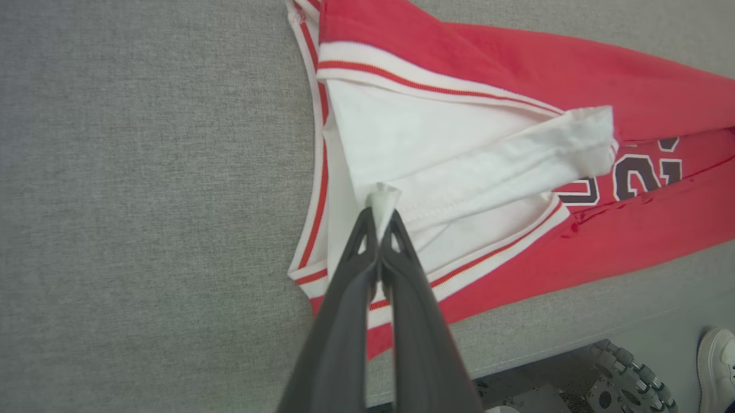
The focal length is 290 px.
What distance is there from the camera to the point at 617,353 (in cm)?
44.9

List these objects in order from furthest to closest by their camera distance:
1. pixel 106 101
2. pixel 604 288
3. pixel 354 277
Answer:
pixel 604 288 → pixel 106 101 → pixel 354 277

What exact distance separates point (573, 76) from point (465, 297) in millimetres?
170

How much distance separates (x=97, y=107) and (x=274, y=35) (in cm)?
9.5

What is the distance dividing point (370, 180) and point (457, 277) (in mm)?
77

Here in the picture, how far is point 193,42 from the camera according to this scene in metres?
0.145

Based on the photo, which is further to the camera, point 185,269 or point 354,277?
point 185,269

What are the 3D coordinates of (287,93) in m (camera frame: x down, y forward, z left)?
(-0.062, 0.154, 0.043)

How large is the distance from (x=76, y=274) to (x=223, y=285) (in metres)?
0.067

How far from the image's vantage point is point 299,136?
0.154 metres

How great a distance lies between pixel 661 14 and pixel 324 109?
1.054ft

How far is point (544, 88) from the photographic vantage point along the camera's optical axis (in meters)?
0.185

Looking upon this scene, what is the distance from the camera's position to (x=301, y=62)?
0.513ft

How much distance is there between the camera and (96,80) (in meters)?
0.135

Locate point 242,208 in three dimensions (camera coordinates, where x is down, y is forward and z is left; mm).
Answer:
(1, 148, 64)

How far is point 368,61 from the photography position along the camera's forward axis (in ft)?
0.459

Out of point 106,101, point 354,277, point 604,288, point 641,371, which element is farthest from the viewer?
point 641,371

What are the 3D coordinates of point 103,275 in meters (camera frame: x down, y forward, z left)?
(0.033, 0.134, 0.126)

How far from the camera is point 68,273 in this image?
13.0 centimetres

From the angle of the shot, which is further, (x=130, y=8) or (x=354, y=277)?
(x=130, y=8)

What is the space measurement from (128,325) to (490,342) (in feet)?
0.667

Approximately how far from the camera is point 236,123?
0.484 ft

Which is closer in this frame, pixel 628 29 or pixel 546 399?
pixel 628 29
